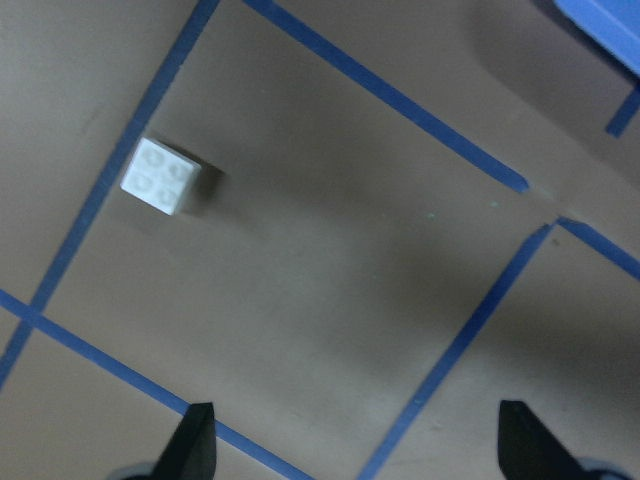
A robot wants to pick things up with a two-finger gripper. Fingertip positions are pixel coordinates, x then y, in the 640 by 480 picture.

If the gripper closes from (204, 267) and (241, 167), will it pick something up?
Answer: No

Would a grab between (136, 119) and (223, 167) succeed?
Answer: No

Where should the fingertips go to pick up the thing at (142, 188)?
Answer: [[120, 153], [206, 199]]

